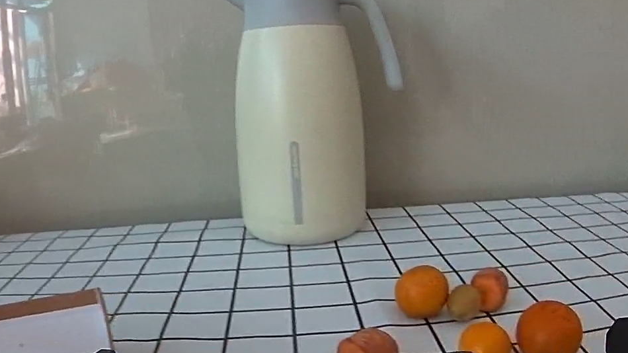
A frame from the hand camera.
(1) Which one is deeper in the image, the cream thermos jug or the small orange at 420,291?
Solution: The cream thermos jug.
(2) distance from the small orange at 420,291 to the cream thermos jug at 299,120?
Solution: 204 mm.
(3) What's the minimum gripper opening that fits around the small orange at 420,291?
Solution: 37 mm.
